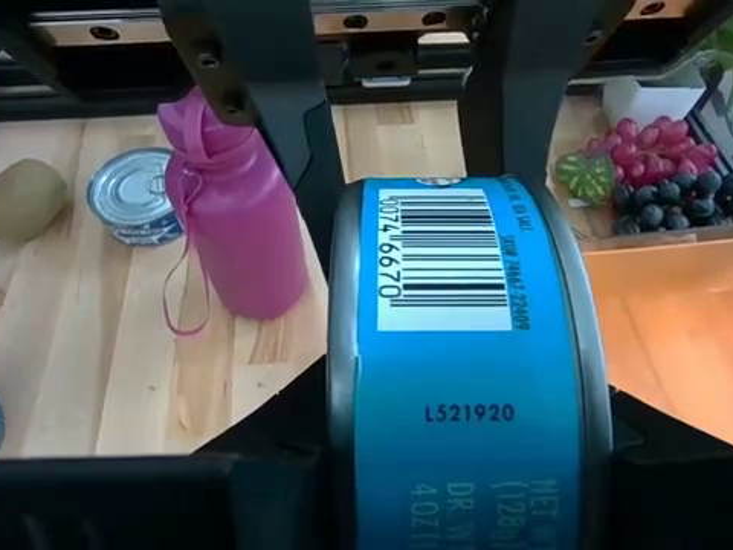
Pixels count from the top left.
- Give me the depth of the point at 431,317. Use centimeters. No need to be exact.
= 6
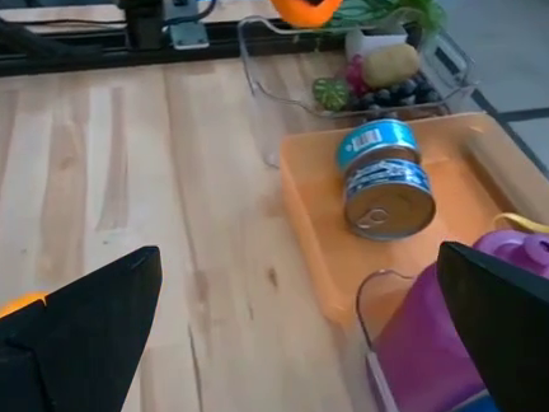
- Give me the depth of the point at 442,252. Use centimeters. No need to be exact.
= 11
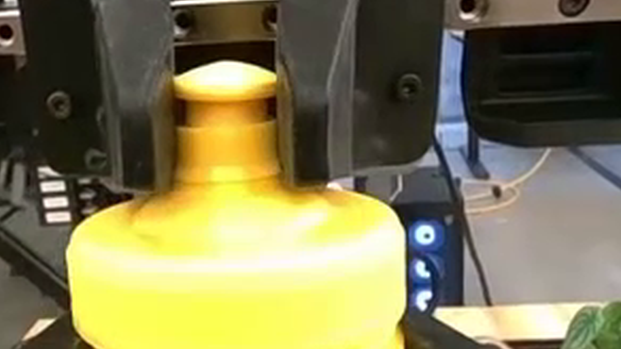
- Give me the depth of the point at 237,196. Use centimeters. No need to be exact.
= 9
